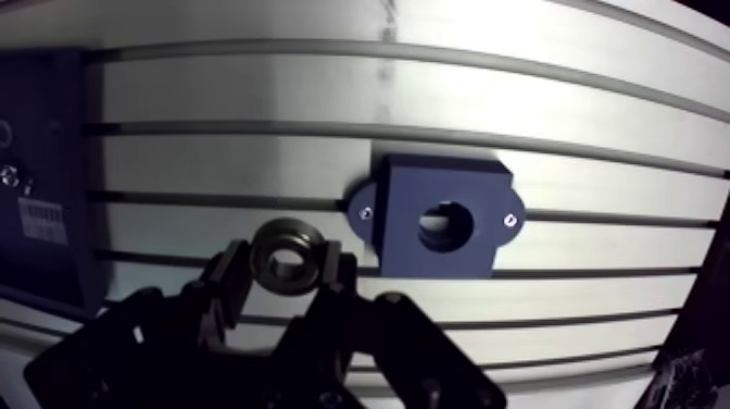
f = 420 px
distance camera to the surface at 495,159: 25.7 cm
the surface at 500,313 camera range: 31.3 cm
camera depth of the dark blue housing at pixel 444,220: 27.0 cm
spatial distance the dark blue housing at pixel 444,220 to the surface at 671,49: 21.6 cm
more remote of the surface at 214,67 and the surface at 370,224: the surface at 370,224
